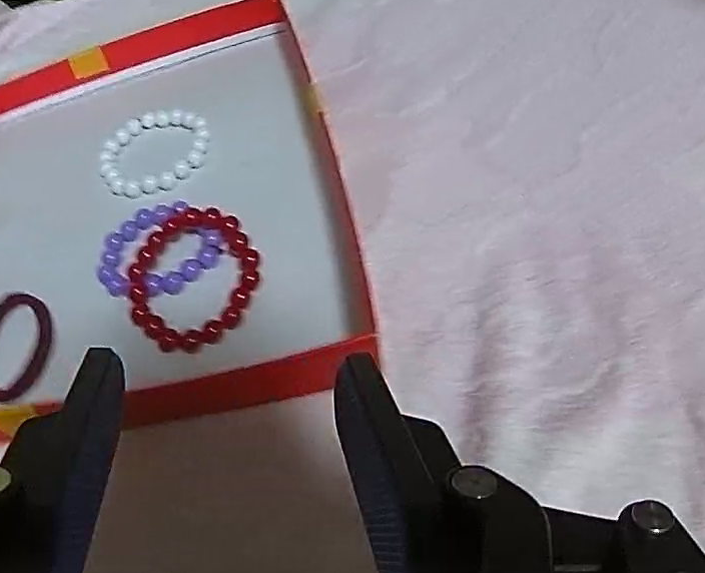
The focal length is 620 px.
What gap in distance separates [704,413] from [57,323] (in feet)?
0.881

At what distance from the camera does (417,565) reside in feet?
0.252

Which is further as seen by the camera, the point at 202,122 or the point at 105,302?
the point at 202,122

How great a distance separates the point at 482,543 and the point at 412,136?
0.255 meters

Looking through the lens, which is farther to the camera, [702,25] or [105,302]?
[702,25]

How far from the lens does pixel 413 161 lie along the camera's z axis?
29.4cm

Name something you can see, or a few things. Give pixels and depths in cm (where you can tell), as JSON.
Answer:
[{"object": "maroon ring", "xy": [17, 345]}, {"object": "red box lid", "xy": [263, 383], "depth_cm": 21.0}]

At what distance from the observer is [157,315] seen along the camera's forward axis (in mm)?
246

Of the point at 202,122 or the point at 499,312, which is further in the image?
the point at 202,122

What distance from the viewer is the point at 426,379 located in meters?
0.224

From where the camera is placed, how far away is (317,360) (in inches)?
8.08

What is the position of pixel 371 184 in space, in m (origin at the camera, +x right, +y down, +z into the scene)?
(0.009, -0.047, 0.288)

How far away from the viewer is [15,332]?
0.253m

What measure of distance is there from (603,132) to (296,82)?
17.3 centimetres

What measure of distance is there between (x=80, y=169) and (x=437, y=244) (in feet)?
0.670

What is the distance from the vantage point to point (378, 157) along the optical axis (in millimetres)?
298

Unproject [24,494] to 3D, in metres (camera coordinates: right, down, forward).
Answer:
(-0.045, 0.031, 0.075)

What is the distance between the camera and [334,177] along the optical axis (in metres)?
0.259
